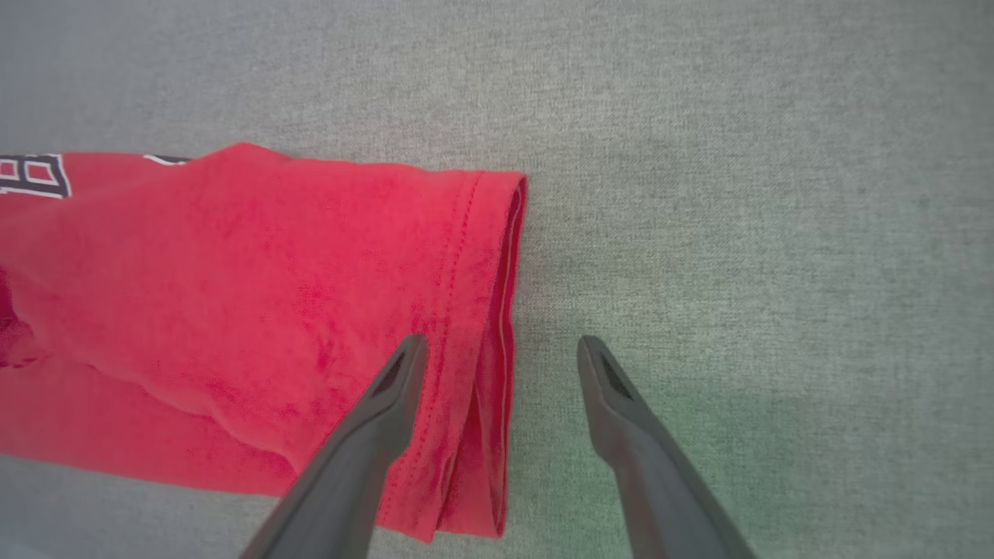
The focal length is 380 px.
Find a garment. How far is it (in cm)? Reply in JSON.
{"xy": [226, 276], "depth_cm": 14.4}
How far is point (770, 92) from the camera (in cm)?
12.5
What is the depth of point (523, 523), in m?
0.129
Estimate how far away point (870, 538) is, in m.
0.107
